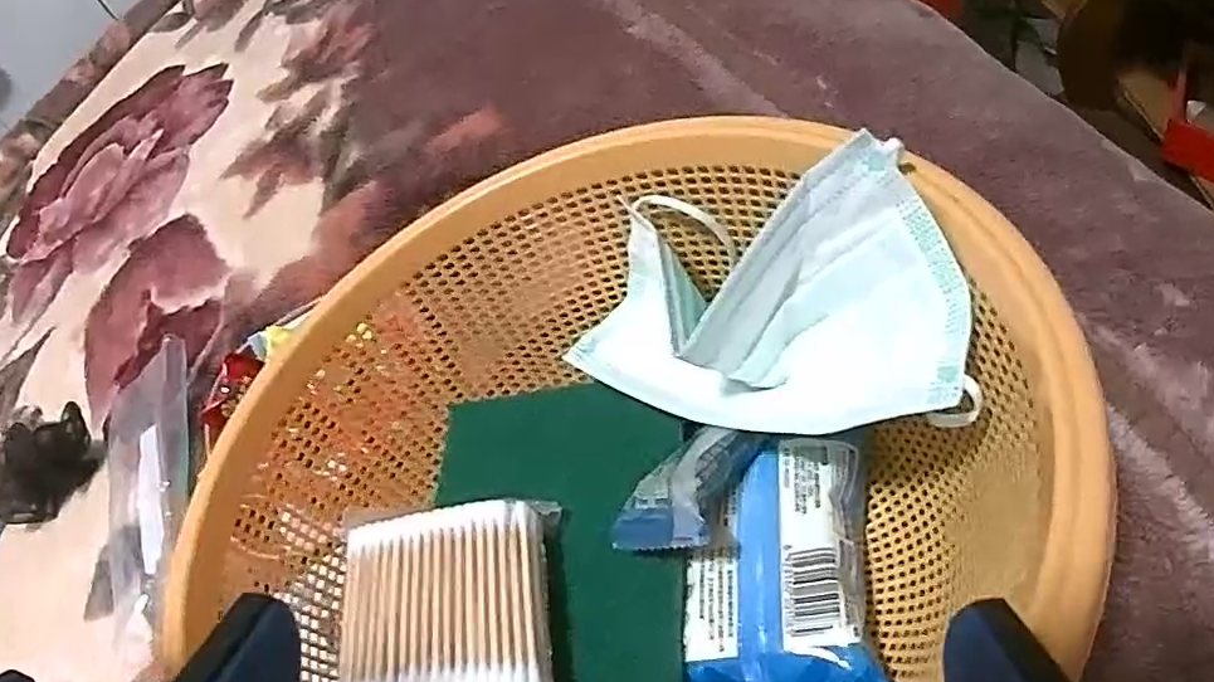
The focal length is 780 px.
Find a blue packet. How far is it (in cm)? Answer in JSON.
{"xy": [780, 654], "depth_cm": 21.5}
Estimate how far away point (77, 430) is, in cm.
44.2
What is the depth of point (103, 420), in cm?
50.0
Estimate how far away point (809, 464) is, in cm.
24.5
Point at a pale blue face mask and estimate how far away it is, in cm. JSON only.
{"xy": [843, 320], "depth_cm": 23.1}
